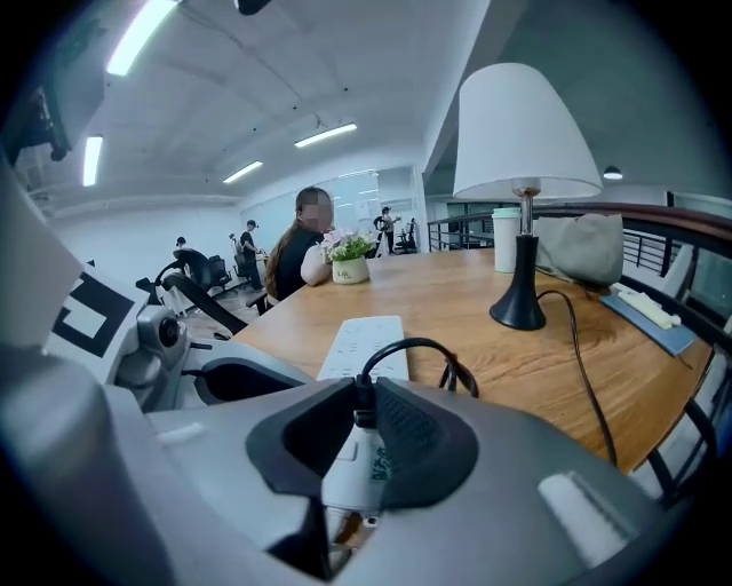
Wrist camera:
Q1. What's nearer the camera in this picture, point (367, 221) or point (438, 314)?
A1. Point (438, 314).

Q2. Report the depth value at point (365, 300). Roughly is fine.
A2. 0.4 meters.

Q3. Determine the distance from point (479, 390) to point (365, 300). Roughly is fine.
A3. 0.3 meters.

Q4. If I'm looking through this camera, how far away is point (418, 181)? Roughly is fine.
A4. 3.3 meters.

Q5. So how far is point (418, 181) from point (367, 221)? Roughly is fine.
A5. 1.5 meters.

